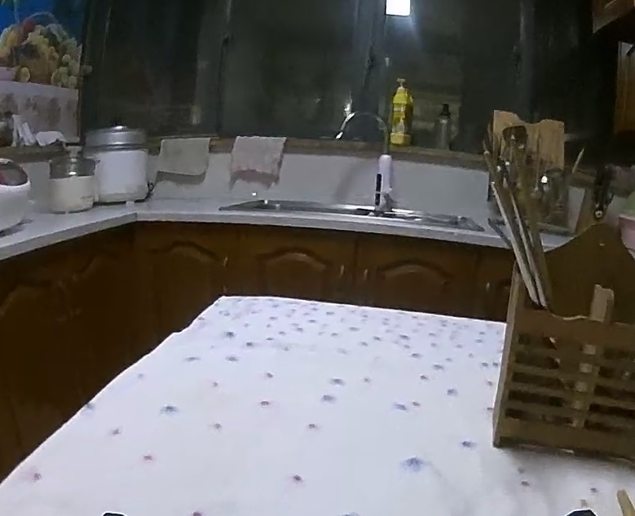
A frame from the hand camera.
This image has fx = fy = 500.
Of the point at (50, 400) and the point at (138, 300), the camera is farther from the point at (138, 300).
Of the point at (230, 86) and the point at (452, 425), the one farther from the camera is the point at (230, 86).
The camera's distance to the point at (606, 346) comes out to 0.32 m.
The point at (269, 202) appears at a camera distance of 1.91 m.
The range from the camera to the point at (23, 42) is 1.69 m.
